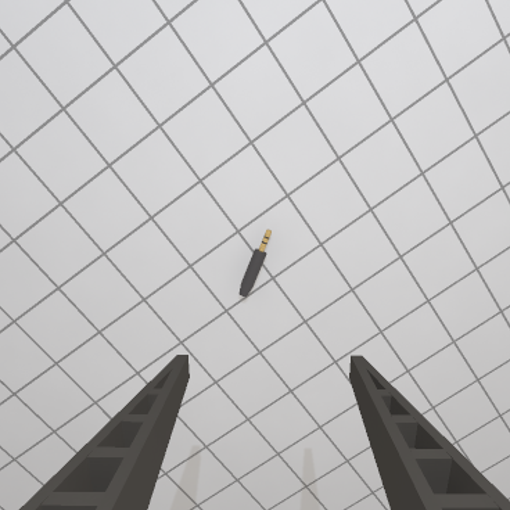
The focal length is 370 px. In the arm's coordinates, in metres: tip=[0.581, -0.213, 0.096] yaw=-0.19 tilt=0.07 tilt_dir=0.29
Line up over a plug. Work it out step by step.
Plug: at (254, 266)
Going straight down, the gripper lands at: (259, 283)
Offset right in the picture ≈ -0.003 m
Offset up in the picture ≈ 0.013 m
Picture right, in the arm's axes = (cos(yaw), sin(yaw)) = (cos(-0.19), sin(-0.19)) = (0.982, -0.189)
Picture up, in the arm's axes = (-sin(yaw), cos(yaw)) = (0.189, 0.982)
Move = offset right × picture right + offset up × picture up = -0.003 × (0.982, -0.189) + 0.013 × (0.189, 0.982) = (0.000, 0.013) m
Goal = tip + move = (0.581, -0.213) + (0.000, 0.013) = (0.581, -0.200) m
Distance to move = √(0.000² + 0.013²) = 0.013 m
Lined up before the move (within 0.02 m)? 0.013 < 0.02, so yes
